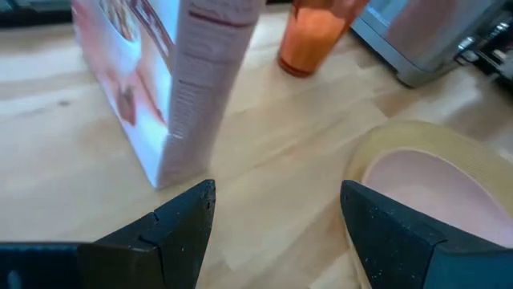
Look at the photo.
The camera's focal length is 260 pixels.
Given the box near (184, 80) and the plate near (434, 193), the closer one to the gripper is the box.
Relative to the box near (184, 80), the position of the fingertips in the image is lower.
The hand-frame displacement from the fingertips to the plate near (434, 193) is 7.7 inches right, 3.9 inches down and 6.7 inches forward.
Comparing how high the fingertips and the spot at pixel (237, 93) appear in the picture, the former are lower.
